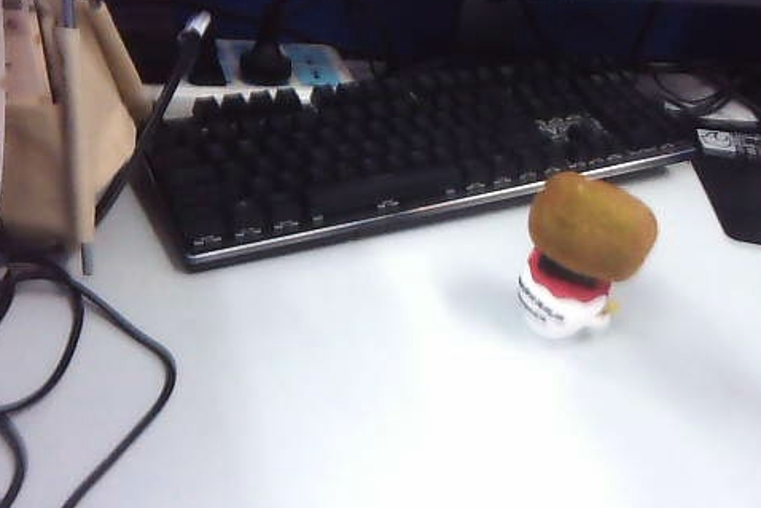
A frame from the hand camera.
1. If the image were flipped top to bottom before planning, on which side, right or left, would the kiwi appear?
A: left
B: right
B
2. Splitting the image down the middle and listing items per half, on which half's list, left or right, does the kiwi not appear?
A: left
B: right
A
